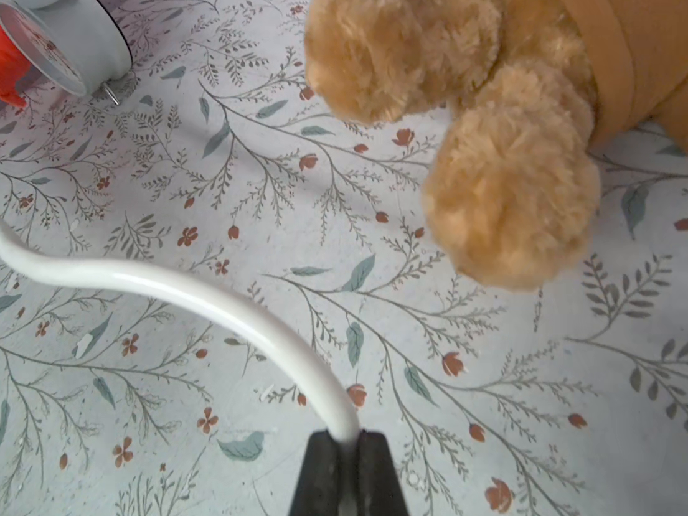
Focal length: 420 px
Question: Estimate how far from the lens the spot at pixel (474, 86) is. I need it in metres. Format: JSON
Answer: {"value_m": 0.222}

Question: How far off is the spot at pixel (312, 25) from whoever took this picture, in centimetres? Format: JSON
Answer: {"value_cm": 17.6}

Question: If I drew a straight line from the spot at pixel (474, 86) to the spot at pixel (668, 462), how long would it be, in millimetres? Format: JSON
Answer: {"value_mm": 184}

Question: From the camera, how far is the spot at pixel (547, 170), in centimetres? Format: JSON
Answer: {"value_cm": 13.9}

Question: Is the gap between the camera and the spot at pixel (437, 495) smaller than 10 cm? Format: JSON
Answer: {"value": false}

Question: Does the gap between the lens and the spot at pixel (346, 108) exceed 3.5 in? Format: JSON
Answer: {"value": true}

